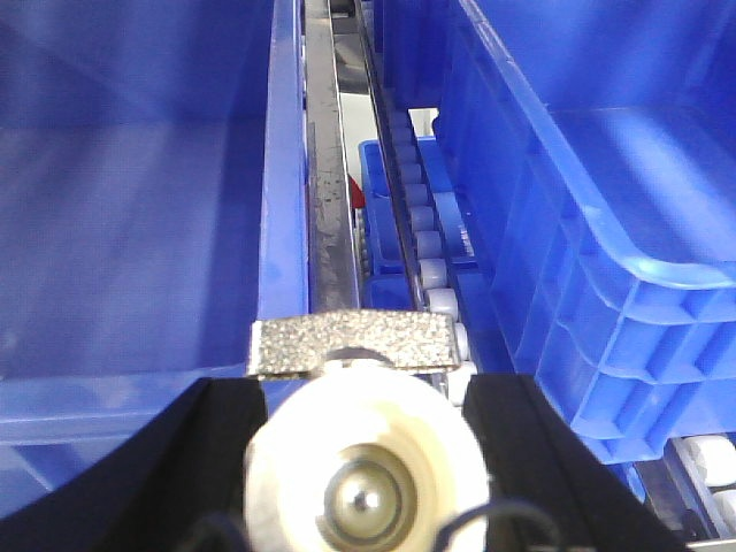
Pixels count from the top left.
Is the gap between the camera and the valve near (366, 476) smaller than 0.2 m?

yes

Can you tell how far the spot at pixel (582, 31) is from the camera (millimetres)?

The depth is 601 mm.

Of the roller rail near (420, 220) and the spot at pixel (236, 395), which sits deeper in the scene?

The roller rail near (420, 220) sits farther back.

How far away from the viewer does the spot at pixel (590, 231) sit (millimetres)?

It's about 256 mm away.

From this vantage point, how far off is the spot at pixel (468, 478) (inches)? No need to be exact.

About 3 in.

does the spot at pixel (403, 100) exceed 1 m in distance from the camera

no

